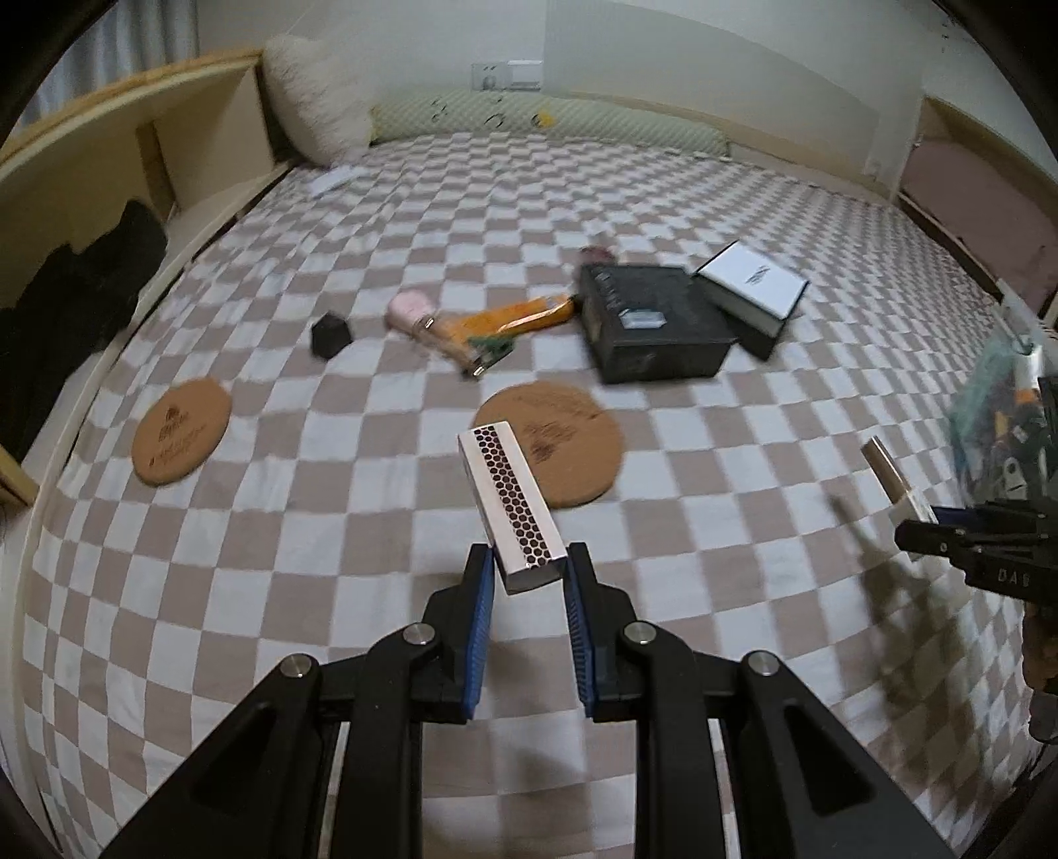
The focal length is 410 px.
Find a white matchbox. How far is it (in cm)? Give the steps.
Location: (513, 503)
Opposite edges: (482, 515), (542, 496)
Size in pixels = sqrt((542 - 482)^2 + (515 - 496)^2) = 63 px
Real size: about 2.0 cm
Depth = focal length * real size / size in pixels = 410 * 2.0 / 63 = 13.0 cm
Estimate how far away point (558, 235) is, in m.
0.41
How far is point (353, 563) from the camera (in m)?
0.19
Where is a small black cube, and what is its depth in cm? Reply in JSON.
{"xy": [331, 334], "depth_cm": 27.0}
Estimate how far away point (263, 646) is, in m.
0.15
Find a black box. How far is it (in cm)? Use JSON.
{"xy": [652, 324], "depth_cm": 26.9}
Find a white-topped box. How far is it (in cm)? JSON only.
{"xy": [754, 288], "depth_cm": 29.9}
